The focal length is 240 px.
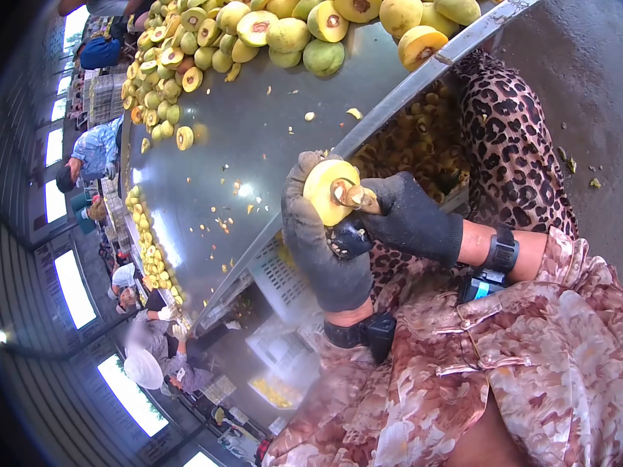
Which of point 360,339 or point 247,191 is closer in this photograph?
point 360,339

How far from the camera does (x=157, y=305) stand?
1341 millimetres

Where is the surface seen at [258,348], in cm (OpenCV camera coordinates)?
(-30.3, 61.8, 116.9)

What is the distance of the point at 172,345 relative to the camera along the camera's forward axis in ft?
4.438

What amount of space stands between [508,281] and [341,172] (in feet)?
0.729

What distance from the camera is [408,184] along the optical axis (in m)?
0.220

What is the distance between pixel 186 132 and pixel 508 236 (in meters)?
0.661

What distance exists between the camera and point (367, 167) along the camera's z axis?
0.546 m

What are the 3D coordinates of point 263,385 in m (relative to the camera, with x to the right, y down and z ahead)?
(-0.378, 1.093, 1.466)

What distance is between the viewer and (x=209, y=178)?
56.6 cm

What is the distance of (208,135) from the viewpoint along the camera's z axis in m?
0.510

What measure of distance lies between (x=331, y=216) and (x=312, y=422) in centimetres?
20.3

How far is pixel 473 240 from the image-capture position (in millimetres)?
202

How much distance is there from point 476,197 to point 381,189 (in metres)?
0.170

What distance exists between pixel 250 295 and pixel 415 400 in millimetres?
1441

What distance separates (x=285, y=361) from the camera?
1178mm

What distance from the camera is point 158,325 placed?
1.422 m

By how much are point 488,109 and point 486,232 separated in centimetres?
14.2

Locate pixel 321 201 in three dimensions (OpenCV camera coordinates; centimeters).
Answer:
(0.9, -2.9, 22.1)
